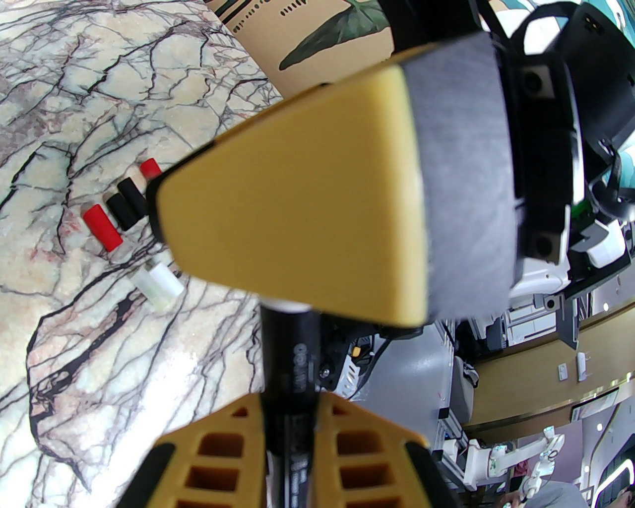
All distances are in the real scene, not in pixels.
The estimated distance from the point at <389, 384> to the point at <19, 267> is 53.1 centimetres.
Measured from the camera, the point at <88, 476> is 15.1 centimetres away.
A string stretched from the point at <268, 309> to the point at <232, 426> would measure 3.1 centimetres.
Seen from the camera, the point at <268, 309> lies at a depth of 7.2 centimetres.
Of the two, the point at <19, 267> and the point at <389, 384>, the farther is the point at <389, 384>.
